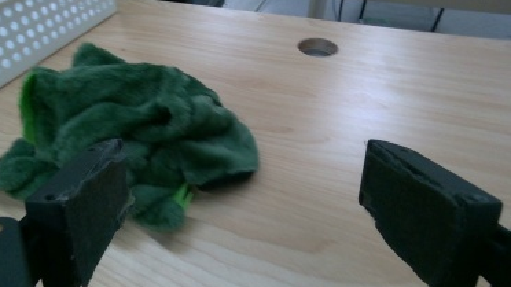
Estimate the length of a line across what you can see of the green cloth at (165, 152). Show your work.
Physical size ≈ 16.9 cm
Edge pixels: (21, 111), (248, 176)
Apparent size = √((248 - 21)² + (176 - 111)²) = 236 px
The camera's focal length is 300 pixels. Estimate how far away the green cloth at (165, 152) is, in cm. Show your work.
Distance from the camera = focal length × physical size / apparent size = 300 × 16.9 / 236 = 21.5 cm
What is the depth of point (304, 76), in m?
0.332
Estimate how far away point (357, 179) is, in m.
0.227
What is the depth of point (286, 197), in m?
0.219
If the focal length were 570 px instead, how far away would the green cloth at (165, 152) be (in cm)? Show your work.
Distance from the camera = focal length × physical size / apparent size = 570 × 16.9 / 236 = 40.8 cm
